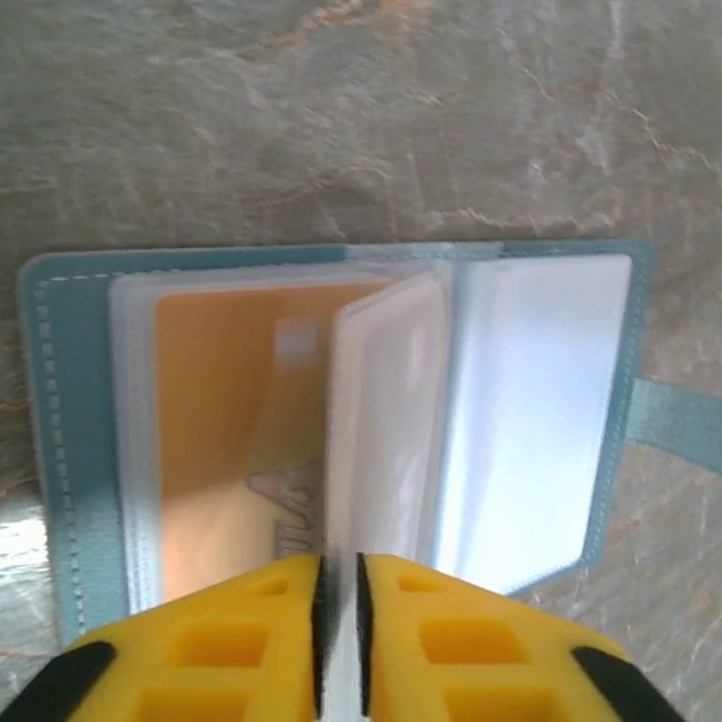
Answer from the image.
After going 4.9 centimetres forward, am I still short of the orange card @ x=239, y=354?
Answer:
no
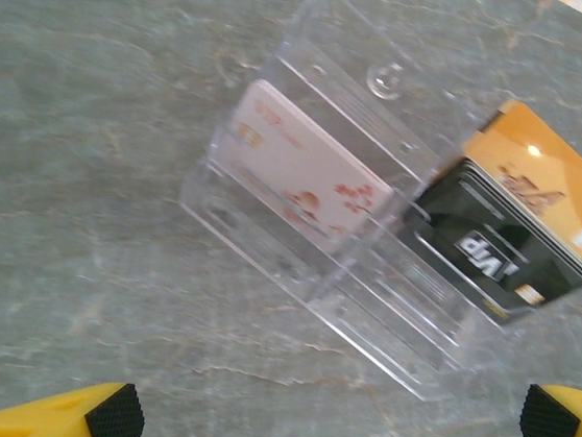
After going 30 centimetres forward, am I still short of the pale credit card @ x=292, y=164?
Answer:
no
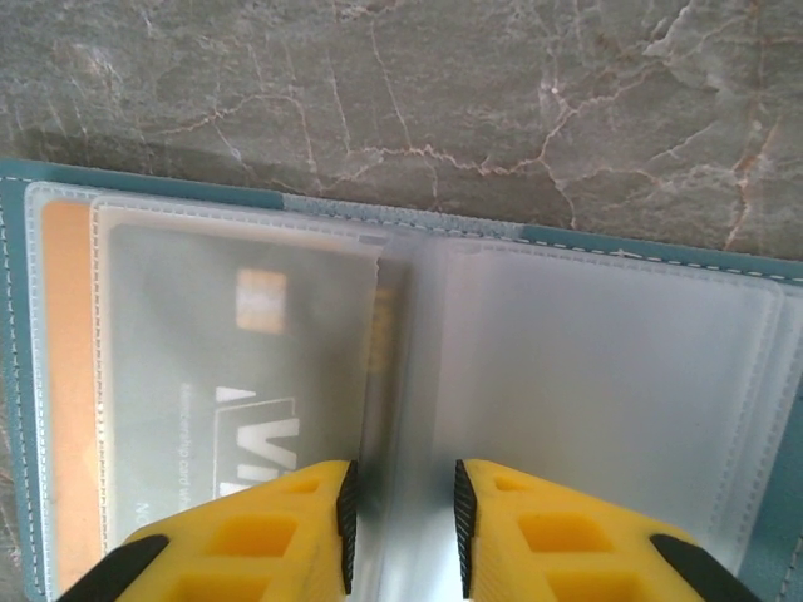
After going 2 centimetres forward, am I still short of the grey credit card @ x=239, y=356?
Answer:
no
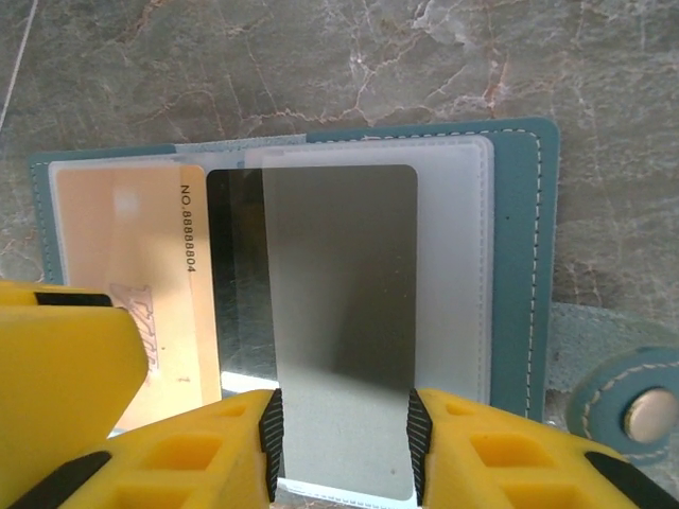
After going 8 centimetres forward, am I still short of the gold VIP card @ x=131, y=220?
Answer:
no
